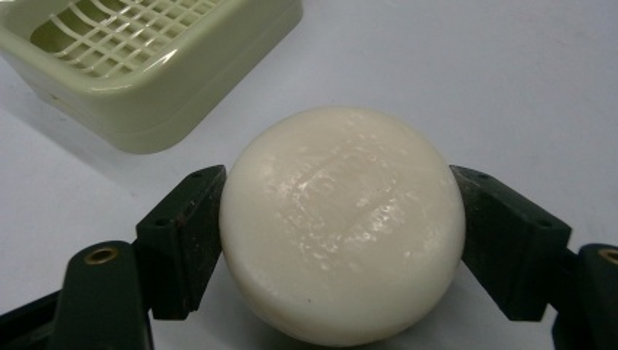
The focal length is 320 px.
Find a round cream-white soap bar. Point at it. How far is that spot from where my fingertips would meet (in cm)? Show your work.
Where the fingertips would meet: pixel (333, 193), depth: about 11.2 cm
Round cream-white soap bar: pixel (341, 222), depth: about 7.0 cm
Ahead = object depth - fingertip depth = 7.0 - 11.2 = -4.2 cm
Right of the fingertips: about -0.1 cm
Down from the fingertips: about 0.4 cm
Straight-line distance = sqrt(ahead^2 + right^2 + down^2) = sqrt((-4.2)^2 + (-0.1)^2 + 0.4^2) = 4.2 cm
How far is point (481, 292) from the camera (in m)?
0.104
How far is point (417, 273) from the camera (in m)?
0.065
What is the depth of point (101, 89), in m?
0.103
